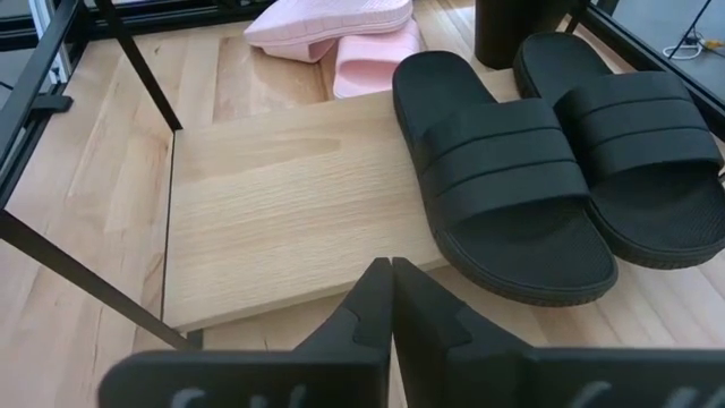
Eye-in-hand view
lens-to-point (367, 36) distance - 40.6 centimeters.
point (274, 141) depth estimate - 32.1 centimeters.
point (381, 229) observed depth - 26.1 centimeters.
farther target (point (675, 27), point (566, 183)) - Point (675, 27).
est. distance point (367, 36) to point (206, 95) - 20.8 centimeters.
point-to-point distance point (97, 179)–point (381, 229) - 30.5 centimeters.
closest between point (97, 179) and point (206, 95) - Point (97, 179).
